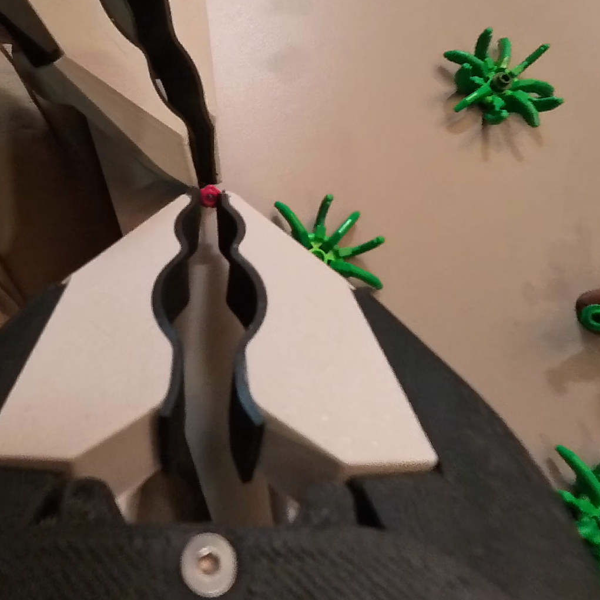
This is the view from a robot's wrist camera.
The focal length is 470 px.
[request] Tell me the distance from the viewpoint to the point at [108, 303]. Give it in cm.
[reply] 8.5 cm
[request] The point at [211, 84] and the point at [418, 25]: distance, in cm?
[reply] 10.9 cm
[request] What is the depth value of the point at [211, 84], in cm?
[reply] 14.0 cm
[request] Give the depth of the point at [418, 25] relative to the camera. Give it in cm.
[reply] 20.1 cm
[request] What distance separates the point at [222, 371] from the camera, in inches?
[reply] 6.2 in
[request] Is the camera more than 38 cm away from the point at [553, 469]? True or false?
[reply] false
